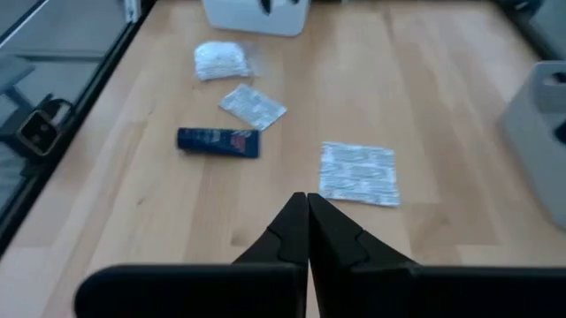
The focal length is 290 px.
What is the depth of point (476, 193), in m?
0.333
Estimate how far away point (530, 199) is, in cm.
32.8
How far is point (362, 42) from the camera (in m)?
0.513
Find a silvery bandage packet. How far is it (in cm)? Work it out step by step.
Location: (358, 176)
Edges: (320, 169), (395, 178)
Size in pixels = √((395 - 320)² + (178 - 169)²) = 76 px
True size ≈ 9.0 cm
Depth = focal length × true size / size in pixels = 290 × 9.0 / 76 = 34.3 cm
